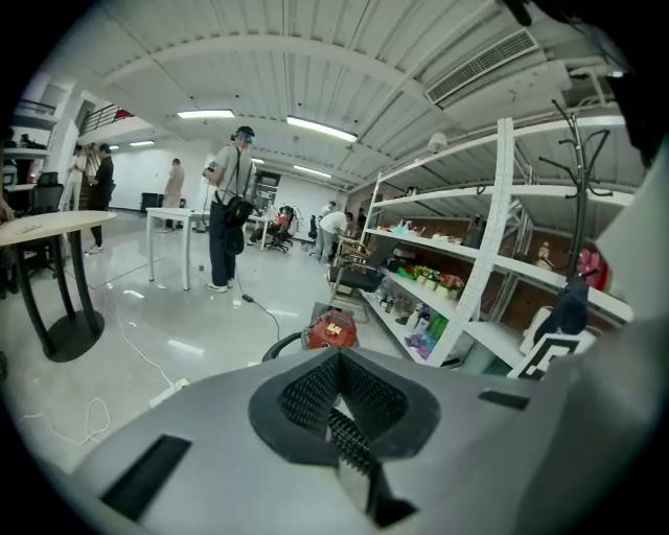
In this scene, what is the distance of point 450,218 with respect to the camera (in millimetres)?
1663

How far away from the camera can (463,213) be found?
1.364m

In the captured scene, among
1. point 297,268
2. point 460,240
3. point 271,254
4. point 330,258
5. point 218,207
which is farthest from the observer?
point 330,258

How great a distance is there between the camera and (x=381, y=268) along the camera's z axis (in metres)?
1.884

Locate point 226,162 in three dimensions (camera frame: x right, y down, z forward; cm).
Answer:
(-100.2, -95.4, 110.3)

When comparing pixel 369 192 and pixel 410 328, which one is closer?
pixel 410 328

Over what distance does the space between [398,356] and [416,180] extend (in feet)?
7.156

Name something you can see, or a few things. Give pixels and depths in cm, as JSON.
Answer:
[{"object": "floor ahead", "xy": [225, 332], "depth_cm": 100.1}]

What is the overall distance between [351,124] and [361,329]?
341.8 cm

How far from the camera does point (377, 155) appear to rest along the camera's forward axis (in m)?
3.233

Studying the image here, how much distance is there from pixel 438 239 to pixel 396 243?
41.4cm

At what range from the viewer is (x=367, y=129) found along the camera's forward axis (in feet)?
7.911

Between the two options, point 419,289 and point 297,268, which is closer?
point 419,289

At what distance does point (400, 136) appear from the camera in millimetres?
2328

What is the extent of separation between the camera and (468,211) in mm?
1235

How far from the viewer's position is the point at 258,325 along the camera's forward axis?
47.74 inches

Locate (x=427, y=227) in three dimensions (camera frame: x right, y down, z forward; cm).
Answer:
(128.4, -57.9, 205.4)

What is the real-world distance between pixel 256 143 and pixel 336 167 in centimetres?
264.5
